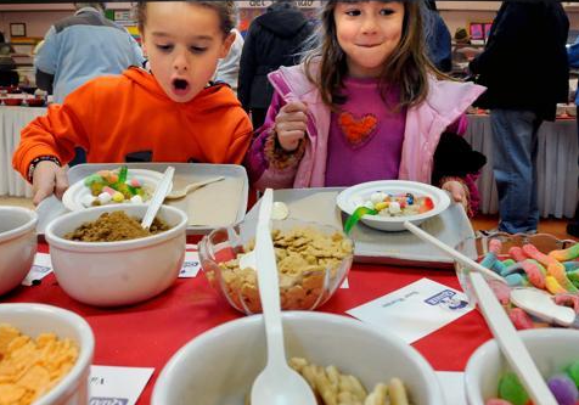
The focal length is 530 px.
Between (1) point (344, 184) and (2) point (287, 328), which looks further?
(1) point (344, 184)

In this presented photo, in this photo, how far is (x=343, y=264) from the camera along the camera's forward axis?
0.62 meters

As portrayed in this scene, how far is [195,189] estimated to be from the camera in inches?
42.0

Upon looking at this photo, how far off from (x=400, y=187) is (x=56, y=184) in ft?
2.30

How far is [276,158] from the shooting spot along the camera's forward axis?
1.20 meters

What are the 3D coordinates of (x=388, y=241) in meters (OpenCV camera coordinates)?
(0.15, 0.06, 0.83)

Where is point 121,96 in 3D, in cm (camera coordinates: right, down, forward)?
(-45, -28, 141)

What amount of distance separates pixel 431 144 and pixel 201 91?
2.02ft

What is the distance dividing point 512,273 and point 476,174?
2.10 feet

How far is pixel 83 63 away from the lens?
7.73 feet

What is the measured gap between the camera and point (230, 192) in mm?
1055

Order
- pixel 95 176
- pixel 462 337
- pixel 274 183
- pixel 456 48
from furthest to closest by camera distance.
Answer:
pixel 456 48 > pixel 274 183 > pixel 95 176 > pixel 462 337

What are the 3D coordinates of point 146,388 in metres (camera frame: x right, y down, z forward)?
(-0.13, 0.17, 0.49)

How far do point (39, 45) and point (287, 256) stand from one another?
2038 mm

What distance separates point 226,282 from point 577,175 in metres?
3.32

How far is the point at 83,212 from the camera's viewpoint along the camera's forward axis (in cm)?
72

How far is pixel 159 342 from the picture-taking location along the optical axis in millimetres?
568

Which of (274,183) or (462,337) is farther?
(274,183)

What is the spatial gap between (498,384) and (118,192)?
792 mm

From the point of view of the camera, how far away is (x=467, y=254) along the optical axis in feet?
2.25

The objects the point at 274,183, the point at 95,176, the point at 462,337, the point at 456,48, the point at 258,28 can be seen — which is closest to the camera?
the point at 462,337

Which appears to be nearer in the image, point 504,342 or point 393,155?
point 504,342

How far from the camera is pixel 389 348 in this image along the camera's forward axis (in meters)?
0.41
